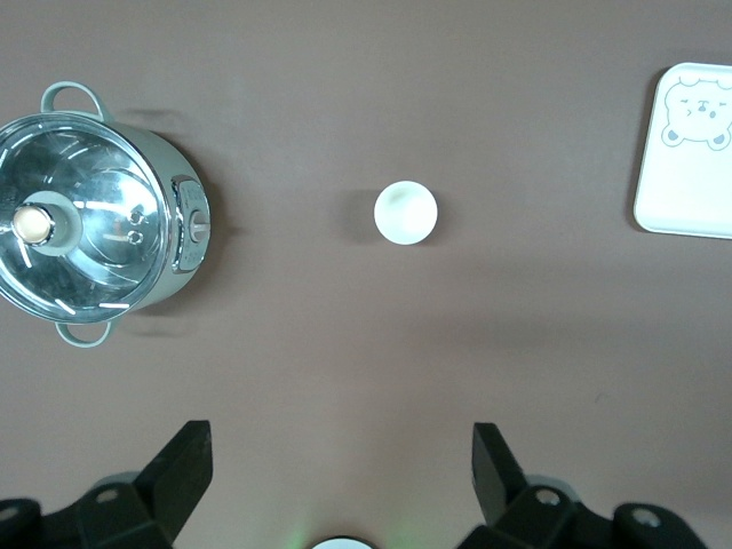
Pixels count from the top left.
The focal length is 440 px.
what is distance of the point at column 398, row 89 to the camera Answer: 0.599 metres
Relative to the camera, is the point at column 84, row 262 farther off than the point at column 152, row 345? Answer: no
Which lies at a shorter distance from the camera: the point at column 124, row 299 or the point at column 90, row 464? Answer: the point at column 124, row 299
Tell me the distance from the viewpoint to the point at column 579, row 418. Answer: 0.672 metres
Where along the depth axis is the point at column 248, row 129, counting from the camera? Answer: 0.613 metres
